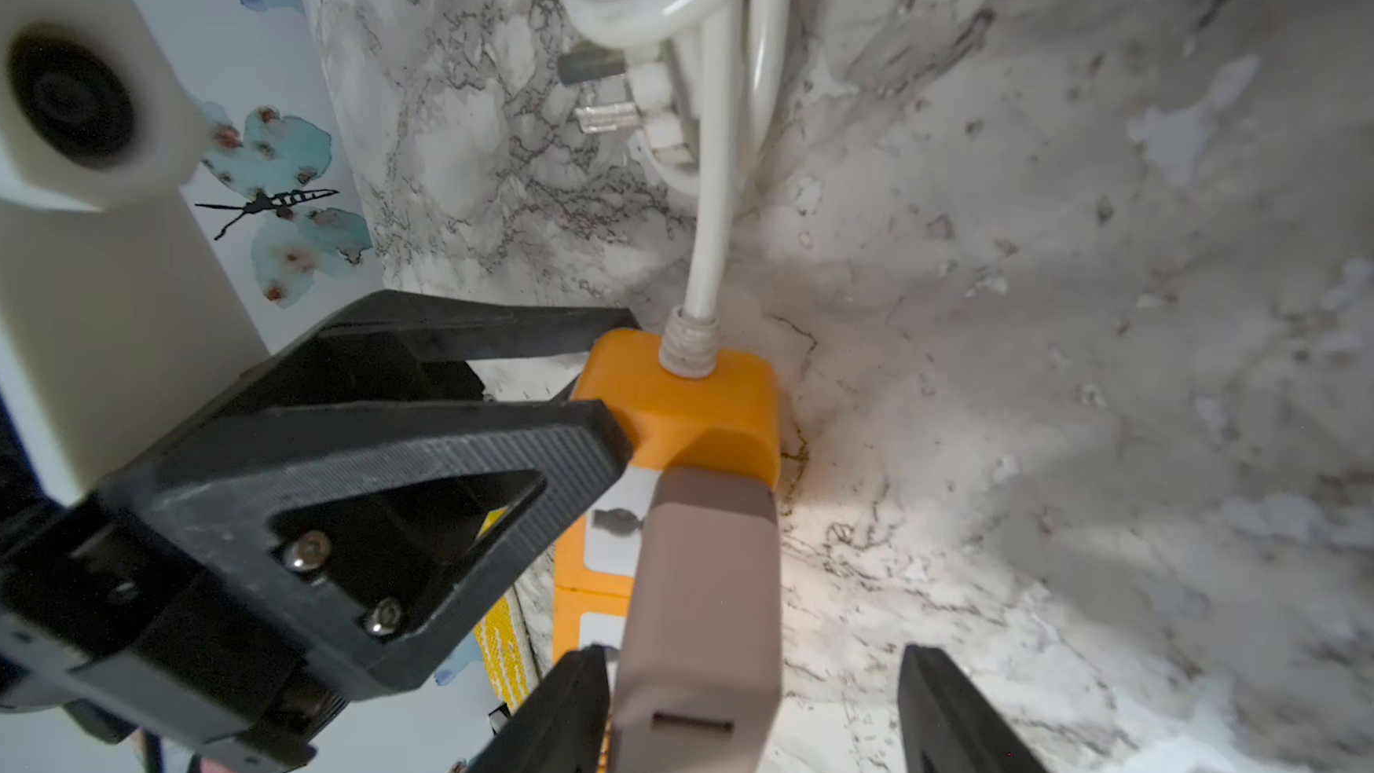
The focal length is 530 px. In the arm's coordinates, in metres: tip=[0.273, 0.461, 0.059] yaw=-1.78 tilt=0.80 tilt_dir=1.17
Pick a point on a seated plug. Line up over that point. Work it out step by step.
Seated plug: pixel (701, 609)
Spot straight below the gripper: (741, 685)
Error right in the image ≈ -0.003 m
Error up in the image ≈ 0.018 m
Image right, in the arm's axes = (cos(yaw), sin(yaw)) = (cos(-1.78), sin(-1.78)) = (-0.208, -0.978)
Image up, in the arm's axes = (-sin(yaw), cos(yaw)) = (0.978, -0.208)
Move = error right × image right + error up × image up = -0.003 × (-0.208, -0.978) + 0.018 × (0.978, -0.208) = (0.018, -0.001) m
Goal = tip + move = (0.273, 0.461) + (0.018, -0.001) = (0.291, 0.460) m
Length of the move = √(0.018² + (-0.001)²) = 0.018 m
Lined up to begin with (within 0.02 m)? 0.018 < 0.02, so yes
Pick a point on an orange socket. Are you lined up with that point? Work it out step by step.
Orange socket: pixel (682, 406)
Spot straight below the gripper: (741, 685)
Error right in the image ≈ -0.031 m
Error up in the image ≈ 0.038 m
Image right, in the arm's axes = (cos(yaw), sin(yaw)) = (cos(-1.78), sin(-1.78)) = (-0.208, -0.978)
Image up, in the arm's axes = (-sin(yaw), cos(yaw)) = (0.978, -0.208)
Move = error right × image right + error up × image up = -0.031 × (-0.208, -0.978) + 0.038 × (0.978, -0.208) = (0.044, 0.022) m
Goal = tip + move = (0.273, 0.461) + (0.044, 0.022) = (0.317, 0.483) m
Length of the move = √(0.044² + 0.022²) = 0.049 m
Lined up (within 0.02 m)? 0.049 ≥ 0.02, so no
